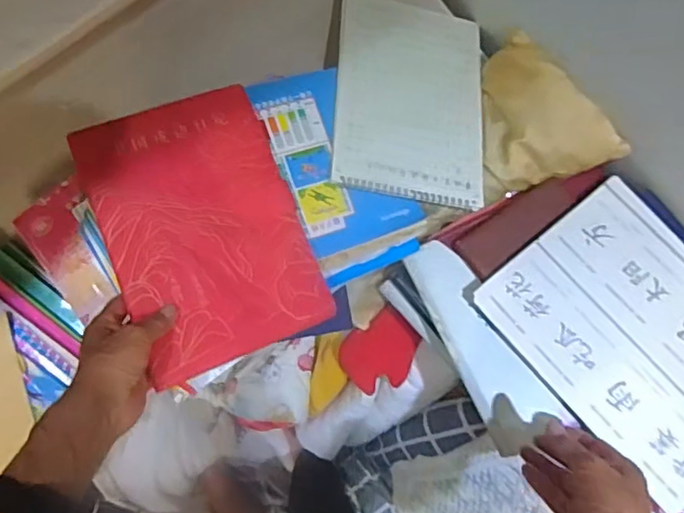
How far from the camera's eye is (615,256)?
2.340 feet

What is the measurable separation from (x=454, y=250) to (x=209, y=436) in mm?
687

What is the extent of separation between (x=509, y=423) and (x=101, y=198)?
1.696 ft

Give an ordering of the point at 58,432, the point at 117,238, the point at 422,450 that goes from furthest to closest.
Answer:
1. the point at 422,450
2. the point at 117,238
3. the point at 58,432

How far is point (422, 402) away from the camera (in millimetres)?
955

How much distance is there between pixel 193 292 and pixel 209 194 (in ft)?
0.346

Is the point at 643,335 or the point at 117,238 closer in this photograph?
the point at 117,238

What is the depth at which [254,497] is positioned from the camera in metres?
1.270

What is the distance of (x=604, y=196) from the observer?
0.719 meters

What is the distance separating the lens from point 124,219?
1.886 ft

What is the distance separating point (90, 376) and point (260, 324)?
0.592ft

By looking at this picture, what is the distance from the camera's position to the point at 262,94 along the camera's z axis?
66.4 cm

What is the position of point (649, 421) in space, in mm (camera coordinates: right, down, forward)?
(326, 173, 699)

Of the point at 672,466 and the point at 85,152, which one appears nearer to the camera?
the point at 85,152

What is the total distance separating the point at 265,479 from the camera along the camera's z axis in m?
1.278

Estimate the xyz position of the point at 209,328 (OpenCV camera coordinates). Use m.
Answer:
(-0.135, 0.071, 0.583)

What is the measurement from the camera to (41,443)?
42.5 centimetres

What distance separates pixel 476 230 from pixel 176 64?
447 millimetres

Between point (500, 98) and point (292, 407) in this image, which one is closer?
point (500, 98)

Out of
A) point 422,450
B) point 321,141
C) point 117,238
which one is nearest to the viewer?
point 117,238

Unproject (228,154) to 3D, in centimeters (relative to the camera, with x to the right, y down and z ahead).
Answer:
(-12.5, -11.2, 61.9)

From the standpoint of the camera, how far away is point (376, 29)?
72.2cm

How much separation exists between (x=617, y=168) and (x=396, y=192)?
0.264 metres
